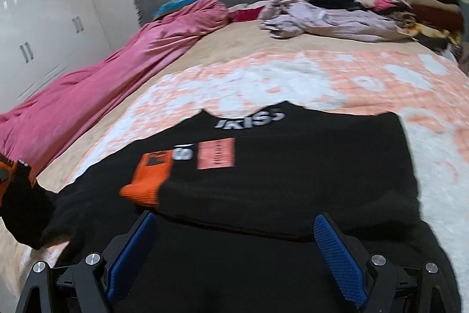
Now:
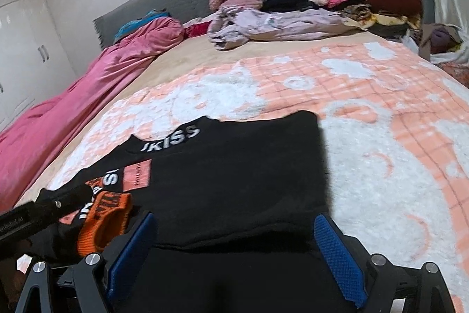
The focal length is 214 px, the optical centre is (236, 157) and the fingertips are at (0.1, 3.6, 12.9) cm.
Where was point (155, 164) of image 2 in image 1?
[238, 143]
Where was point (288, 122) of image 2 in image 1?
[380, 121]
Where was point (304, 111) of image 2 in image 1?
[391, 113]
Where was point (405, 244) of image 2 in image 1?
out of view
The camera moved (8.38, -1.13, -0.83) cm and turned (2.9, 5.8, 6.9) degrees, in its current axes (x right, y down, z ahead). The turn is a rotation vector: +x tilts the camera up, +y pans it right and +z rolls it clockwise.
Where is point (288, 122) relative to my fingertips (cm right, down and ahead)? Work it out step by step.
In image 1: (380, 121)
Lens distortion: too large to triangulate
Depth ≈ 23.6 cm
Right of the camera ≈ 5.9 cm
Down from the camera ≈ -4.0 cm
From the fingertips = (right, down, depth) − fingertips = (5.9, -4.0, 23.6) − (0.1, 3.6, 12.9) = (5.8, -7.6, 10.7) cm
Between the fingers? no
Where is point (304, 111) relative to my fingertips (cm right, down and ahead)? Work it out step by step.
In image 1: (391, 113)
Lens distortion: too large to triangulate
Depth ≈ 24.0 cm
Right of the camera ≈ 8.0 cm
Down from the camera ≈ -5.4 cm
From the fingertips = (right, down, depth) − fingertips = (8.0, -5.4, 24.0) − (0.1, 3.6, 12.9) = (7.9, -9.0, 11.1) cm
Between the fingers? no
